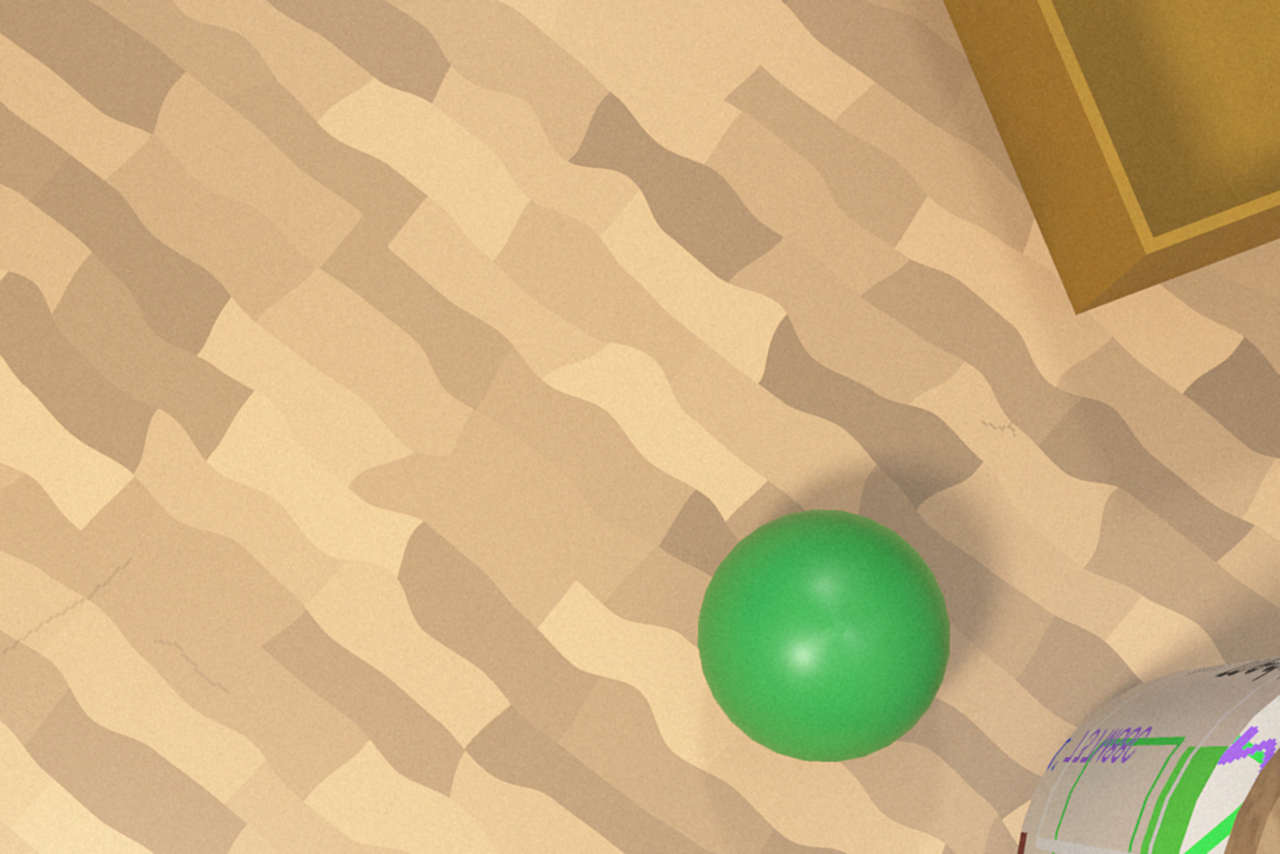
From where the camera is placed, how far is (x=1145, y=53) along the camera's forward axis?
1.188 feet

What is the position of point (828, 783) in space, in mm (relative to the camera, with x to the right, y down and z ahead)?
(31, 59, 343)

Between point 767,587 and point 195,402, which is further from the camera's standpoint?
point 195,402

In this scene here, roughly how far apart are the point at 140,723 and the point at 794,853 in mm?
110

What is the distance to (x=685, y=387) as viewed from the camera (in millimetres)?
353

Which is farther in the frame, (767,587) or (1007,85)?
(1007,85)

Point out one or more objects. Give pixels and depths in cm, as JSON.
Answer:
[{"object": "ball", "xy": [824, 636], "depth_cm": 30.7}]

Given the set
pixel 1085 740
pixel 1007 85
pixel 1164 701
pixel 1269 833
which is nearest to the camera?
pixel 1269 833

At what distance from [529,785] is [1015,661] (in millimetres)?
84

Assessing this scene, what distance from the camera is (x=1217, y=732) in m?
0.263

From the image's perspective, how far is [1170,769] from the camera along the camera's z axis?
0.887 feet

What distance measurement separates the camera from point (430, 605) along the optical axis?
13.60 inches

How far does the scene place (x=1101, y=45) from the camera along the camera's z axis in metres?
0.362

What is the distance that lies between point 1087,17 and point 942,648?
0.119 metres

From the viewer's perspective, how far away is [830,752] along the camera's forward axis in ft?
1.039

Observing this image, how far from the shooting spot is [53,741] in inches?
13.38

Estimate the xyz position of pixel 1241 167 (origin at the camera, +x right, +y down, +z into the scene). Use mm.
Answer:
(105, -45, 360)

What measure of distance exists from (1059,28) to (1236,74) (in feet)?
0.192
